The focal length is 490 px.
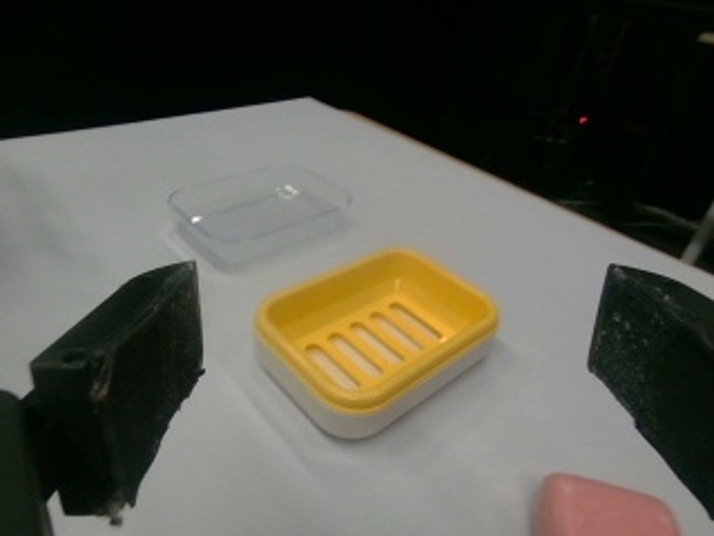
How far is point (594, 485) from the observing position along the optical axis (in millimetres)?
206

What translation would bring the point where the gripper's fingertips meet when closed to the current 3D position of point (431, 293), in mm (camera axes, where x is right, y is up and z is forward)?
(43, -11, 210)

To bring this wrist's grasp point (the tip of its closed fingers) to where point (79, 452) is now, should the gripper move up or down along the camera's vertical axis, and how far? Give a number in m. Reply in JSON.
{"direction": "down", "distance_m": 0.017}

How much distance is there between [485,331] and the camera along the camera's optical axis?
276mm

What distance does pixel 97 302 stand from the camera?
1.009 ft

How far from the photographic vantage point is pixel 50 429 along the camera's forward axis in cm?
5.8

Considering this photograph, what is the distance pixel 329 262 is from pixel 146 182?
0.208m

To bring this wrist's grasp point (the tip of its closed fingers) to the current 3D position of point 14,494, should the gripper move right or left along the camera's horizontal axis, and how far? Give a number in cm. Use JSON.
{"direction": "left", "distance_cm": 4.1}

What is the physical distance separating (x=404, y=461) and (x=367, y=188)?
30.8cm

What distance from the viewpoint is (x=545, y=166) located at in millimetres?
1806

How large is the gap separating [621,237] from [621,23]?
4.574ft

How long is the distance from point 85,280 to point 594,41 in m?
1.725

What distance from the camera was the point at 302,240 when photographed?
1.306ft

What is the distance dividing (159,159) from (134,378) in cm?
48.1

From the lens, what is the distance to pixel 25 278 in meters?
0.319

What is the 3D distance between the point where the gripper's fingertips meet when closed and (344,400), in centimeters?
12.4

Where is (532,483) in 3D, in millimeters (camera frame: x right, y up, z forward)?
(85, -105, 238)

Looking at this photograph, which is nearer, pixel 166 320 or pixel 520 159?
pixel 166 320

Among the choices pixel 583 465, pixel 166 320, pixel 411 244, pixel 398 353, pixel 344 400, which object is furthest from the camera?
pixel 411 244

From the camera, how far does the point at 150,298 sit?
70mm

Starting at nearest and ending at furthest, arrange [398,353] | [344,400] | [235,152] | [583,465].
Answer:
[344,400] → [583,465] → [398,353] → [235,152]

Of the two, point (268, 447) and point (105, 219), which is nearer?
point (268, 447)

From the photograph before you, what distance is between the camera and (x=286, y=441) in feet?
0.790

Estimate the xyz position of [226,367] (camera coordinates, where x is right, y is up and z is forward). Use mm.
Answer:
(-75, -57, 276)

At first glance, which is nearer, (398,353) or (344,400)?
(344,400)

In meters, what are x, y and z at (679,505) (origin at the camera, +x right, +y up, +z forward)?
(0.156, -0.115, 0.237)

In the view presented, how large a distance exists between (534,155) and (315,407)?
1.781 meters
